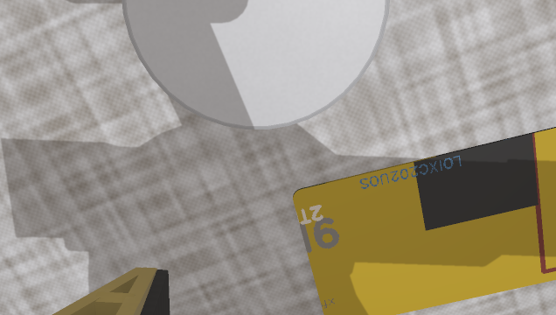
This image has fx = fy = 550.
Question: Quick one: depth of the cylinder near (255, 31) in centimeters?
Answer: 10.7

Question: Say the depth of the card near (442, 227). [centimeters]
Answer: 17.6

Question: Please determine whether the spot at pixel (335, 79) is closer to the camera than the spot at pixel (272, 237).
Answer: Yes

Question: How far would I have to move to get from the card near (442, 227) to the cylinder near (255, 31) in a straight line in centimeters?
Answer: 10.1

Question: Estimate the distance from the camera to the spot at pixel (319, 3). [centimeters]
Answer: 10.5

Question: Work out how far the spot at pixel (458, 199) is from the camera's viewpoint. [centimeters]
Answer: 17.2

